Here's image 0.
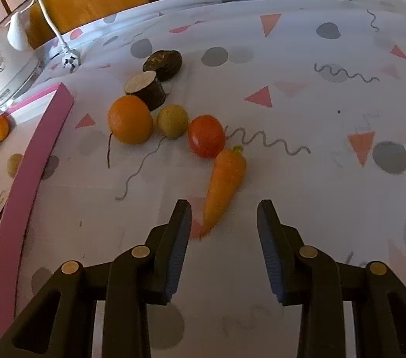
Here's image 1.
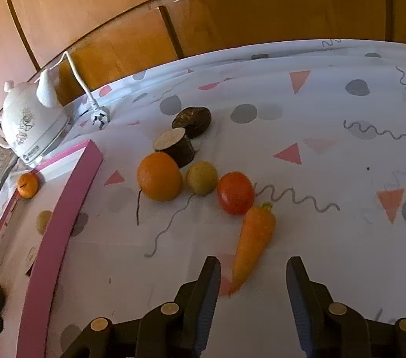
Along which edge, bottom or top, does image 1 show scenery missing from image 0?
top
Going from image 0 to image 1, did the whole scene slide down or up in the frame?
down
